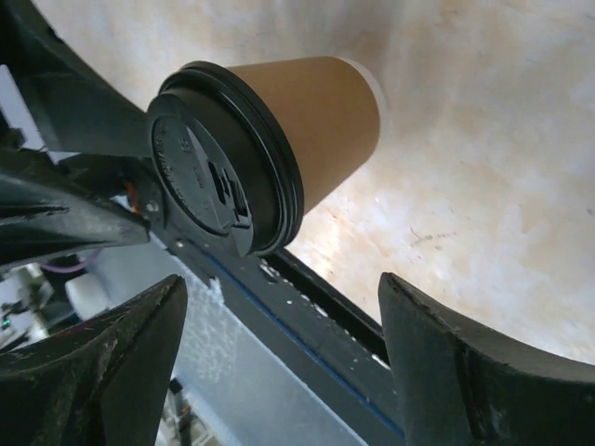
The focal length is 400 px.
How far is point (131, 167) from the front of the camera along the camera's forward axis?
47.7 cm

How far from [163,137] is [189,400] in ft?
2.39

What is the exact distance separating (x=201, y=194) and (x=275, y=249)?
42 mm

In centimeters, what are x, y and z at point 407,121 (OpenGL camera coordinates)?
(5.8, 5.3, -21.1)

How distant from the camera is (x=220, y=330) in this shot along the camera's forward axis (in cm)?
50.7

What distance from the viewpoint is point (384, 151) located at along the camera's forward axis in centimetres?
23.0

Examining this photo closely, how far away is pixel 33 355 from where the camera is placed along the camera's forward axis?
75 millimetres

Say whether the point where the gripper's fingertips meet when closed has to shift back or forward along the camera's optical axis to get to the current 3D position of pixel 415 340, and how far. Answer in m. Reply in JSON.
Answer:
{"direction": "back", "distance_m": 0.041}

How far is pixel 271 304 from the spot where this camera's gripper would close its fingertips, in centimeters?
25.9

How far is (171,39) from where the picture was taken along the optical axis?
0.32 m

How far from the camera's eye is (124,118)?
21.5 centimetres

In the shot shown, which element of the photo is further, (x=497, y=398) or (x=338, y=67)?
(x=338, y=67)

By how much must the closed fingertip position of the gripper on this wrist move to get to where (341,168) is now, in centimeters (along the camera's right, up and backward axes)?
(2.6, 4.7, -4.2)

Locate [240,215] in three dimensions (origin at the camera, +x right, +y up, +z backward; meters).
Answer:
(-0.023, 0.003, -0.161)

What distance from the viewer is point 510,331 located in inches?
8.84

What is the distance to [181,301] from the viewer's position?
5.39 inches

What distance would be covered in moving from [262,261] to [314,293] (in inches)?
2.44

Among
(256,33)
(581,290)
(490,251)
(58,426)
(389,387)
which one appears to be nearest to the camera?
(58,426)

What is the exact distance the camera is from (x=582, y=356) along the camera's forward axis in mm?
201

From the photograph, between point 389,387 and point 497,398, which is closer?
point 497,398

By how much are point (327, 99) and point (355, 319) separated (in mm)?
195

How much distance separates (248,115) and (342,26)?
10.1cm

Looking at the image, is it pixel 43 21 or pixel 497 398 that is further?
pixel 43 21

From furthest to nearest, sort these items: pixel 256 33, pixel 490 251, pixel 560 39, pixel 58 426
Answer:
1. pixel 256 33
2. pixel 490 251
3. pixel 560 39
4. pixel 58 426

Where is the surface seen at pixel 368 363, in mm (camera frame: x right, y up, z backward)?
(58, -116, -329)

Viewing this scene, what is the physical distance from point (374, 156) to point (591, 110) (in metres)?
0.11

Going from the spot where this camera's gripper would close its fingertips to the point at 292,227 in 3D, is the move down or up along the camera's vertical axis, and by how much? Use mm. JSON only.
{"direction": "up", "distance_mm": 20}
